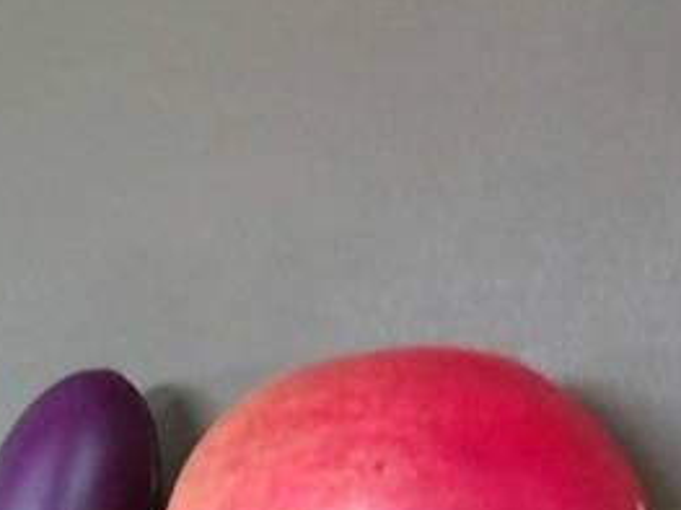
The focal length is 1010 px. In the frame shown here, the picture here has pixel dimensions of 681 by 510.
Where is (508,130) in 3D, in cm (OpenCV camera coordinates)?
(3.6, -2.7, 21.4)

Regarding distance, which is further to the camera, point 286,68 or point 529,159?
point 286,68

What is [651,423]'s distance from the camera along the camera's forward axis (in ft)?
0.61

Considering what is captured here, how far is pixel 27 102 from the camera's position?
277 millimetres

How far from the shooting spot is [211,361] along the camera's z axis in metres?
0.23

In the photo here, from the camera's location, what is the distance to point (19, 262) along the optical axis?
0.870 ft

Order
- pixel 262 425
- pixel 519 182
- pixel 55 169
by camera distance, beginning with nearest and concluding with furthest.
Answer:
pixel 262 425
pixel 519 182
pixel 55 169

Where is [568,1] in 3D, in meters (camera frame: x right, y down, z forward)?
(0.050, -0.055, 0.215)

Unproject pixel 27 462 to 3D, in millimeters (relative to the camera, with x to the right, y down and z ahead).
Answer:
(-61, 41, 205)

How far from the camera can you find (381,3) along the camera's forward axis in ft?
0.77

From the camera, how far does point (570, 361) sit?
19.7 centimetres

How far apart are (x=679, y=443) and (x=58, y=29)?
0.19m

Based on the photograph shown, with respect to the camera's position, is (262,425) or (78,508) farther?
(78,508)

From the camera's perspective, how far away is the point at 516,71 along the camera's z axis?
0.22m

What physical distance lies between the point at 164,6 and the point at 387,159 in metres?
0.08

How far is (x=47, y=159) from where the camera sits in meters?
0.27

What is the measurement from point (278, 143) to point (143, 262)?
44 millimetres

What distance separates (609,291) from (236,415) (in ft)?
0.26

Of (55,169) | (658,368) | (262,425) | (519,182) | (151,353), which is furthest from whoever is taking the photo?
(55,169)

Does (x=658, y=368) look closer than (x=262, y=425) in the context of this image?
No

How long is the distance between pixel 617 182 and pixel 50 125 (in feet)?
0.49

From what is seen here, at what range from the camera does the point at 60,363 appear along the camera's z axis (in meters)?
0.25

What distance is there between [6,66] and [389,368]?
172 mm
